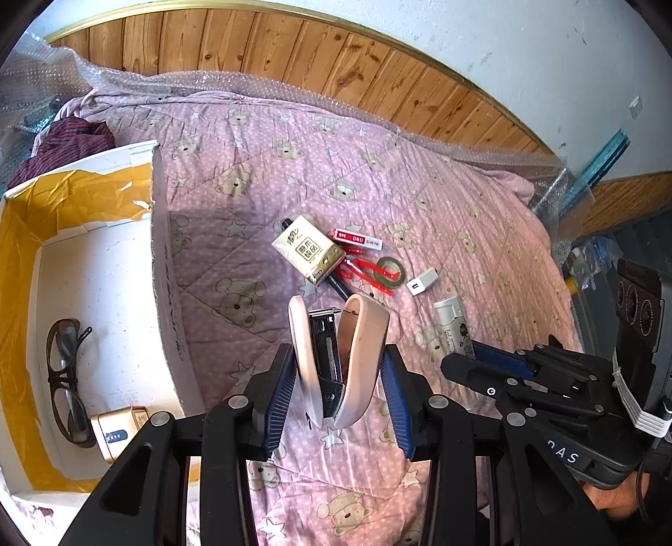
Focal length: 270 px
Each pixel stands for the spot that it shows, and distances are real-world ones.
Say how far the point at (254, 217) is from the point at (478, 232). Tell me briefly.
Roughly 48.6 centimeters in a straight line.

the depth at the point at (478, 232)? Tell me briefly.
Looks like 55.2 centimeters.

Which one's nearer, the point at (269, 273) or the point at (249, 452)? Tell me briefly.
The point at (249, 452).

